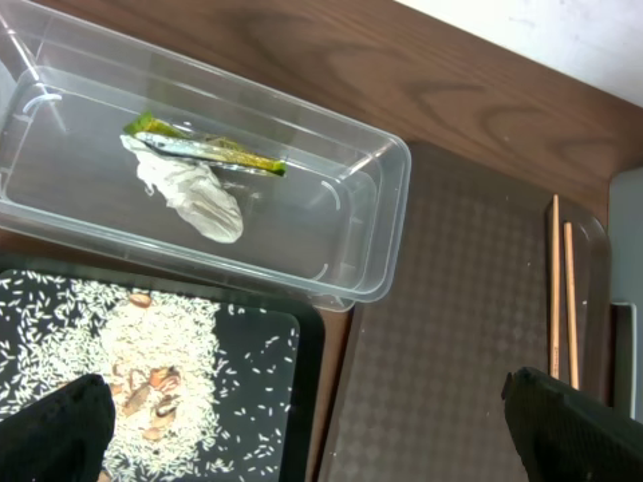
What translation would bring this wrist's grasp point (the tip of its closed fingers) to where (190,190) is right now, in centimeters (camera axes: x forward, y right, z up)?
(25.7, -10.2, 7.5)

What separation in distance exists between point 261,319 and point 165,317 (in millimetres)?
81

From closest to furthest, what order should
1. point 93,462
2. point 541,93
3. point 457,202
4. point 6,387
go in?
point 93,462 → point 6,387 → point 457,202 → point 541,93

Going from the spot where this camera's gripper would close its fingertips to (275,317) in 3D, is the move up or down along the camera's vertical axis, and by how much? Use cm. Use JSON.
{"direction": "down", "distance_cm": 3.5}

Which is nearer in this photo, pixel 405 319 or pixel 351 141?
pixel 351 141

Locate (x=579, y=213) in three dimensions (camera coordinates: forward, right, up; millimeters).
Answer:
(522, 303, 32)

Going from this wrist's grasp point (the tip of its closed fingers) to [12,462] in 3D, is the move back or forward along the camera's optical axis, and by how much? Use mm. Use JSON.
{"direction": "back", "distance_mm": 30}

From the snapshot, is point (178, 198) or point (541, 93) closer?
point (178, 198)

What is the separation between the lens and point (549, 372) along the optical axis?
1.554 ft

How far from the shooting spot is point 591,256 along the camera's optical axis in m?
0.52

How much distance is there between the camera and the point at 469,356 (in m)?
0.45

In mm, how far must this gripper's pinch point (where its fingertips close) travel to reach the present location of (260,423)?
302

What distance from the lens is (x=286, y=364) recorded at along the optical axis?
38.3 cm

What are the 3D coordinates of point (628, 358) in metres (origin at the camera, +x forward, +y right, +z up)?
(0.478, 0.331, -0.126)

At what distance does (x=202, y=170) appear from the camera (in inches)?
13.89

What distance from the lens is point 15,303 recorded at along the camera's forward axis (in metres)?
0.32

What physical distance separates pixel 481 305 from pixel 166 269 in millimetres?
316

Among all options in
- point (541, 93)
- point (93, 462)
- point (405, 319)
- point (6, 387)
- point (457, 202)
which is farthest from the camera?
point (541, 93)

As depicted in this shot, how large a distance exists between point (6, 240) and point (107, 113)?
132mm

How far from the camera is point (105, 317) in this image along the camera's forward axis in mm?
339

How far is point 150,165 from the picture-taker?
34.6cm

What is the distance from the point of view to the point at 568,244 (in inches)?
19.99

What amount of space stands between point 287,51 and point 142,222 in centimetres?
22.5

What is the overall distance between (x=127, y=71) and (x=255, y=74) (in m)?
0.12

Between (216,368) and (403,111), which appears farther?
(403,111)

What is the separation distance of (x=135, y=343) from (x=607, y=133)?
0.61 metres

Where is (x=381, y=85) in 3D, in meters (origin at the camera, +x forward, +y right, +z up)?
(0.468, 0.063, 0.167)
